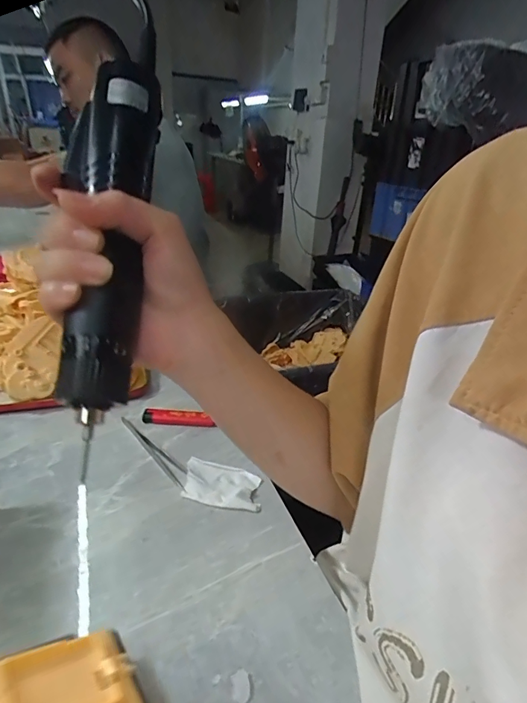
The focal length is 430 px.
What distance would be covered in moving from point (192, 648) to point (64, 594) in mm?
100

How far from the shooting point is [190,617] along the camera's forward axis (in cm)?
28.7

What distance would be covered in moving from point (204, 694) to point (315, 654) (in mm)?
71

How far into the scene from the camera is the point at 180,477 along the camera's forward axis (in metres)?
0.40

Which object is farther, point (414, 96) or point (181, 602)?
point (414, 96)

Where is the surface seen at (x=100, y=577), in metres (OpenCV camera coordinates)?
(-0.118, 0.163, 0.307)

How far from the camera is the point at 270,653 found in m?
0.27

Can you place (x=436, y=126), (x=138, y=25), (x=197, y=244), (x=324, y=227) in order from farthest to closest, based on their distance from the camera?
1. (x=324, y=227)
2. (x=436, y=126)
3. (x=197, y=244)
4. (x=138, y=25)

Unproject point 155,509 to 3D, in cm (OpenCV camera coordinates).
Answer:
(-9.3, 13.6, 36.5)

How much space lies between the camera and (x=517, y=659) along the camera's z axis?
171mm

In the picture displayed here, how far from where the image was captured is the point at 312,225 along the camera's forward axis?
8.979ft

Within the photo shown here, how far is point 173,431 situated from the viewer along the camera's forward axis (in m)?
0.46

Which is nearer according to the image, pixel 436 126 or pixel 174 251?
pixel 174 251

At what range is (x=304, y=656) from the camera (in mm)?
268

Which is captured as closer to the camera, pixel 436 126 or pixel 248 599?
pixel 248 599

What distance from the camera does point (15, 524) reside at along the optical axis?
13.55 inches

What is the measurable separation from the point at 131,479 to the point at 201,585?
13.0 centimetres

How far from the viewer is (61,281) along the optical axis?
0.20m

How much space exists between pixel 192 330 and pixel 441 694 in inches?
8.64

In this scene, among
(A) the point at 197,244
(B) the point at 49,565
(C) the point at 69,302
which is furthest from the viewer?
(A) the point at 197,244

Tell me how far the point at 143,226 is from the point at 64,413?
0.34 m

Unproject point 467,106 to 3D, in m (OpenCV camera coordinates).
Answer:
(0.688, -0.826, 1.433)

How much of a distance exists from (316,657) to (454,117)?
1.67 m
